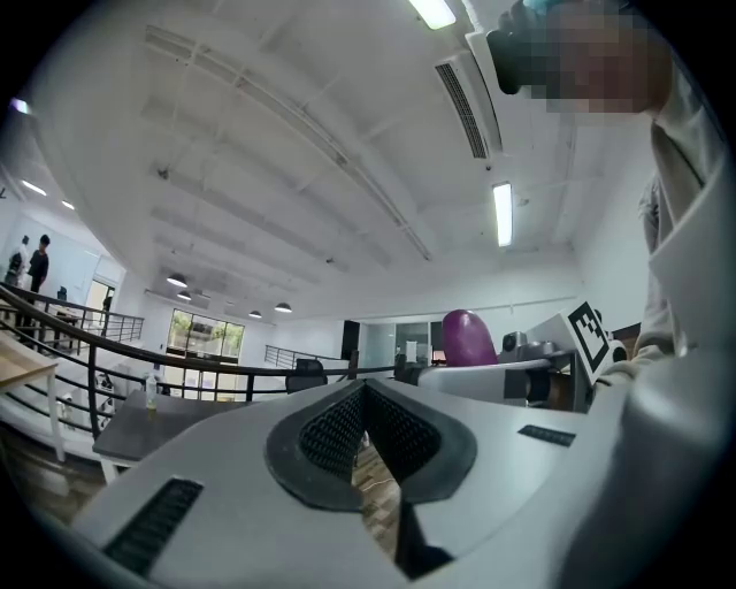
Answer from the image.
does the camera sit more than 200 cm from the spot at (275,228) yes
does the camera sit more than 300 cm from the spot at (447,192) no
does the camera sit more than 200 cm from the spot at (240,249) yes
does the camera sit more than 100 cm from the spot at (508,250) yes
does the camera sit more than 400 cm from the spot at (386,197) no
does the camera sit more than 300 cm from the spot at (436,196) no
